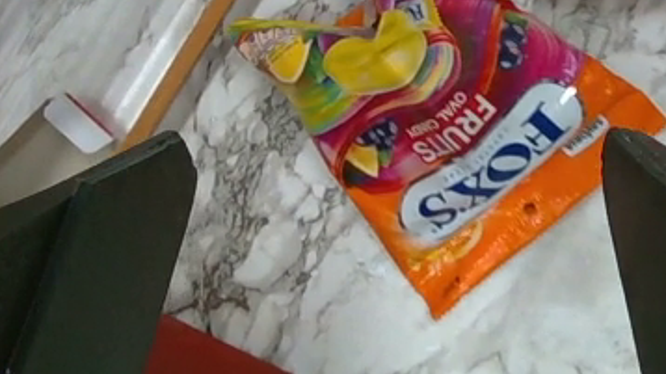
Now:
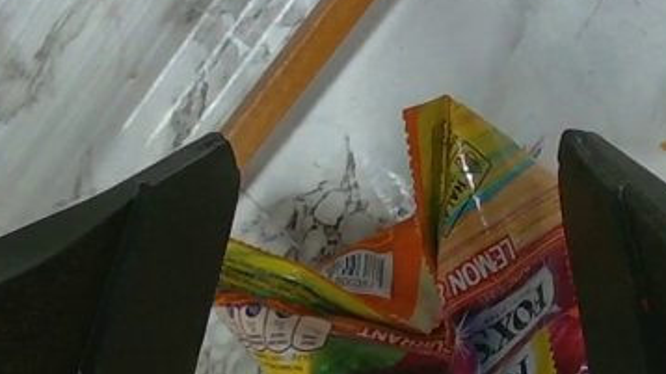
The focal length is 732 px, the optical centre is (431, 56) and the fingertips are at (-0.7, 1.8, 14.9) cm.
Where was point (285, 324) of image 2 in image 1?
[286, 29]
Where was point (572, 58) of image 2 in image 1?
out of view
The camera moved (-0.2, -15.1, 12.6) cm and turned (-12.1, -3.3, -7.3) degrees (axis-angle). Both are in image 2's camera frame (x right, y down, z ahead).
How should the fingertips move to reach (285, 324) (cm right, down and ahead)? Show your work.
Match in image 1: (286, 29)
Lens distortion: small
Without the rotation = (286, 29) rotated by (12.1, 3.3, 7.3) degrees = (340, -144)
Disparity in y = -144 − 324 = -468 px
Pixels from centre = -144 − 56 = -200 px
Depth = (focal length × move down − pixels from centre × move ahead) ÷ disparity = (732 × (-15.1) − (-200) × 12.6) ÷ (-468) = (-11053.2 − (-2520)) ÷ (-468) = -8533.2 ÷ (-468) = 18.2 cm
Right of the camera = (x − centre x) × depth ÷ focal length = (285 − 431) × 18.2 ÷ 732 = -3.6 cm
Down from the camera = (y − centre y) × depth ÷ focal length = (324 − 56) × 18.2 ÷ 732 = 6.7 cm
From the fingertips = (right, down, depth) − fingertips = (-3.6, 6.7, 18.2) − (-0.7, 1.8, 14.9) = (-2.9, 4.9, 3.3) cm
Between the fingers? no
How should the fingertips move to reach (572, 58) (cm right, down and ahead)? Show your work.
Match in image 1: out of view, so can't triangulate
Depth by eye ≈ 20.9 cm
Right of the camera = (x − centre x) × depth ÷ focal length = (572 − 431) × 20.9 ÷ 732 = 4.0 cm
Down from the camera = (y − centre y) × depth ÷ focal length = (58 − 56) × 20.9 ÷ 732 = 0.1 cm
From the fingertips = (right, down, depth) − fingertips = (4.0, 0.1, 20.9) − (-0.7, 1.8, 14.9) = (4.7, -1.7, 6.0) cm
Between the fingers? no
